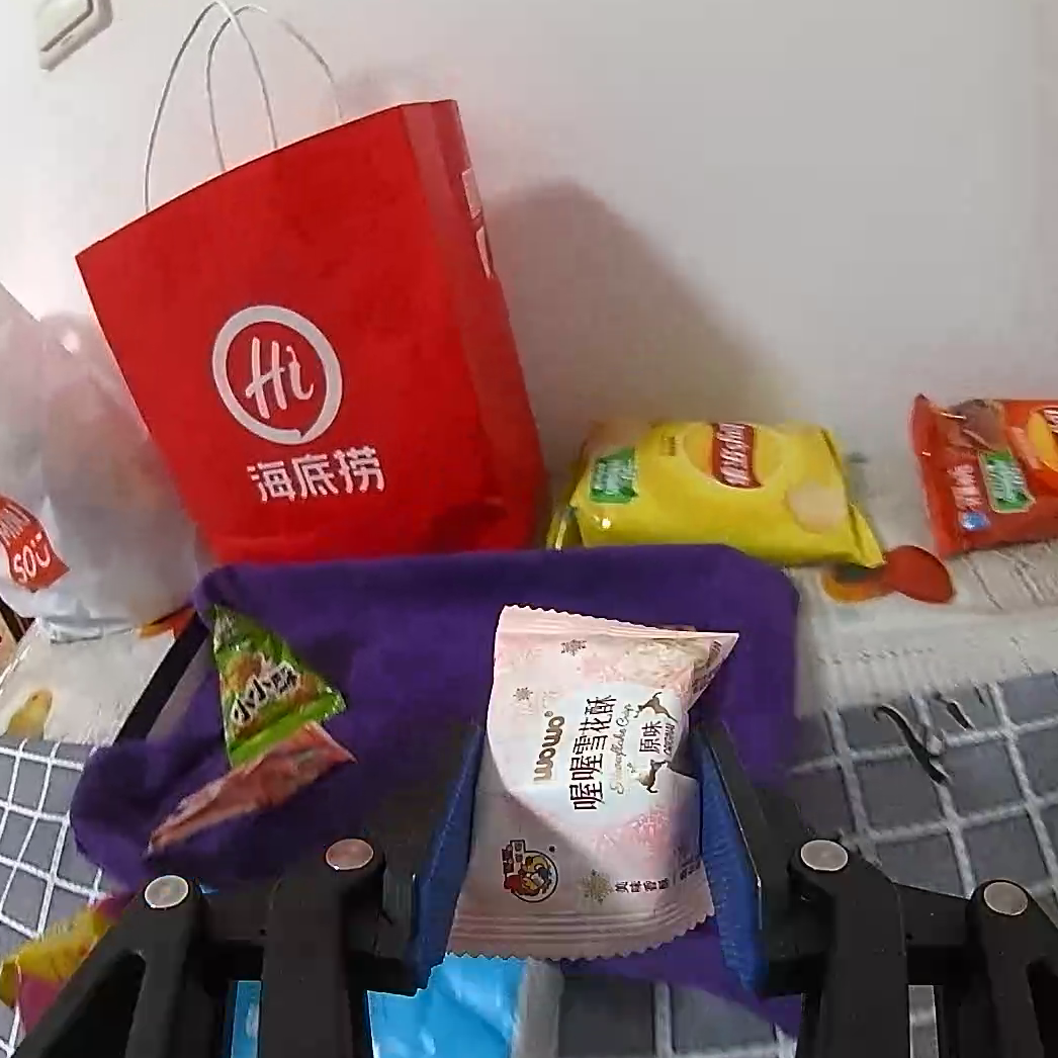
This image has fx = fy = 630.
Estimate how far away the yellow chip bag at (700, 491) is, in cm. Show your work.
Physical span ≈ 16.3 cm
Endpoints: (574, 487), (848, 496)
Apparent span = √((848 - 574)² + (496 - 487)²) = 274 px
Distance = focal length × physical span / apparent span = 630 × 16.3 / 274 = 37.5 cm
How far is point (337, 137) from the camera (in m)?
0.204
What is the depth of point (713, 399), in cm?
42.4
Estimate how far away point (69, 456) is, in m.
0.304
